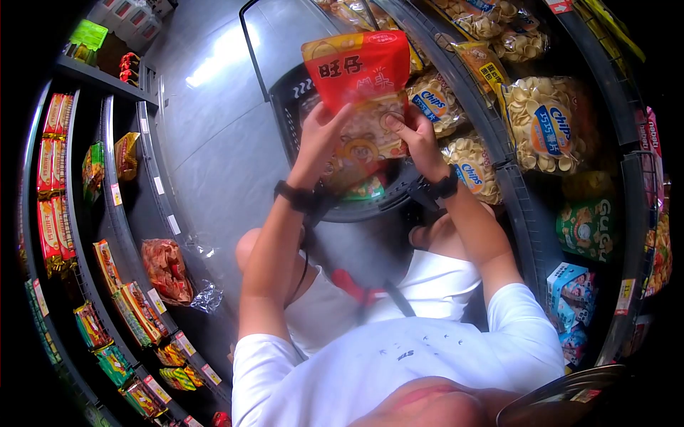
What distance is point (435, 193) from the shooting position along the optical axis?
0.383 m

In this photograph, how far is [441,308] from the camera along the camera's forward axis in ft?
1.542

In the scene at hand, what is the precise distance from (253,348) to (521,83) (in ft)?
2.296

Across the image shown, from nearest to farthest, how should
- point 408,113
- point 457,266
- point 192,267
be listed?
point 408,113 → point 457,266 → point 192,267

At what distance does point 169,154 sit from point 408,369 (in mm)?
1360

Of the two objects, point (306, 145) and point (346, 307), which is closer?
point (306, 145)

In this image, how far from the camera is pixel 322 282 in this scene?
0.521m

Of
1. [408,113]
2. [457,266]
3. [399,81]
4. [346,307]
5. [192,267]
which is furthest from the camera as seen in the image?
[192,267]

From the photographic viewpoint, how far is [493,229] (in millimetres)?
365

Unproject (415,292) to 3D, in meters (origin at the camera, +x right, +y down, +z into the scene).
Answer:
(0.159, 0.194, 0.522)

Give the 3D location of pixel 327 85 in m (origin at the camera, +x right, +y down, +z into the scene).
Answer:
(-0.042, -0.214, 0.310)

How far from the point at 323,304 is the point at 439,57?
665mm

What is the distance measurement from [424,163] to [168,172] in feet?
4.032

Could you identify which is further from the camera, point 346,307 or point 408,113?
point 346,307

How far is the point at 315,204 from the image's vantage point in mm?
375

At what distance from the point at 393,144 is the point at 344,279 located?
0.693 m

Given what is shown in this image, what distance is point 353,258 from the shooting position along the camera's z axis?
0.939m

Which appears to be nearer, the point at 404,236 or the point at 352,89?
the point at 352,89

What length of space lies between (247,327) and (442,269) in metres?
0.434

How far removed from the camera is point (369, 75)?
287mm

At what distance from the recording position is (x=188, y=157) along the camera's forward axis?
2.831 feet

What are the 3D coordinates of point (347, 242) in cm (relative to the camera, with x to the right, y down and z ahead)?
(-2.4, 11.0, 95.1)

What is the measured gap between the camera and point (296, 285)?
404 millimetres
